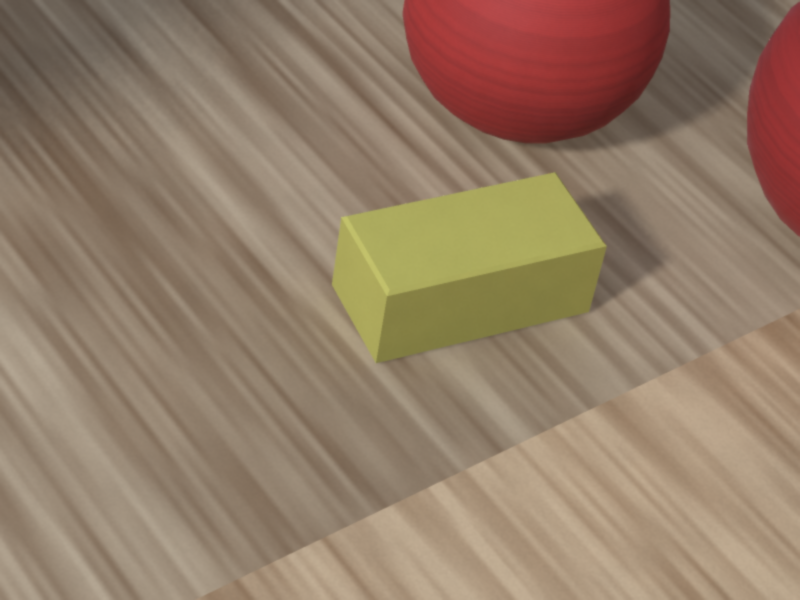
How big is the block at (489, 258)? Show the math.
Physical span: about 6.1 cm
Edges: (338, 295), (597, 233)
Span in pixels = sqrt((597 - 338)^2 + (295 - 233)^2) = 266 px
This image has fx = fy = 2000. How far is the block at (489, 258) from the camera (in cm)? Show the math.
Depth = focal length * physical span / span in pixels = 2000 * 6.1 / 266 = 45.9 cm
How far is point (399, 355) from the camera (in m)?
0.450
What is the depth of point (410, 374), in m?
0.448
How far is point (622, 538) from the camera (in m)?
0.421
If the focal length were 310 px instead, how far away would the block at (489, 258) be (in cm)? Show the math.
Depth = focal length * physical span / span in pixels = 310 * 6.1 / 266 = 7.1 cm
